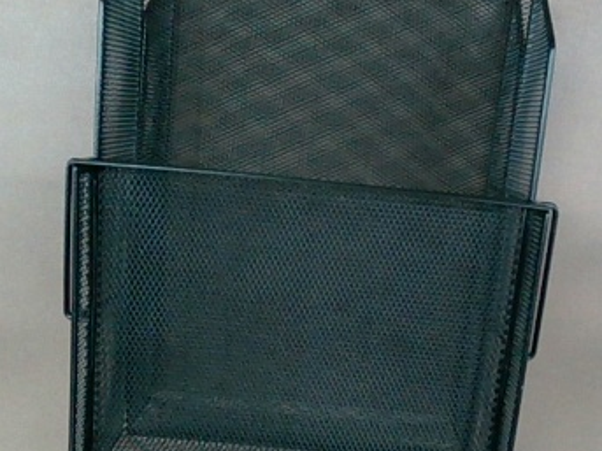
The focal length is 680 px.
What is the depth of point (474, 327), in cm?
49.1
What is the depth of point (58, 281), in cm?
51.1
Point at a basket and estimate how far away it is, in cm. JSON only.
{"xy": [302, 351], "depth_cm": 51.2}
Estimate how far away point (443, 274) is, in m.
0.495
